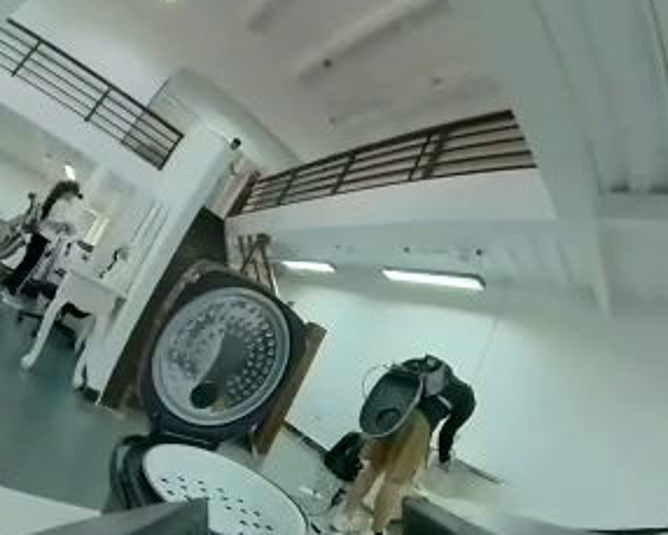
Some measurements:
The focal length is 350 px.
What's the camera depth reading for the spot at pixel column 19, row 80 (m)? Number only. 3.81
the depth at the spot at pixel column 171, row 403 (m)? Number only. 0.46
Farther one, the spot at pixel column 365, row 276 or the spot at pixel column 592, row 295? spot at pixel column 365, row 276
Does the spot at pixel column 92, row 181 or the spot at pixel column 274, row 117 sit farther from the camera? spot at pixel column 274, row 117
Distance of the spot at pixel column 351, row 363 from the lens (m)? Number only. 4.05
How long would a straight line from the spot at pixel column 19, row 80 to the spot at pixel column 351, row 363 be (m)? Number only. 6.14
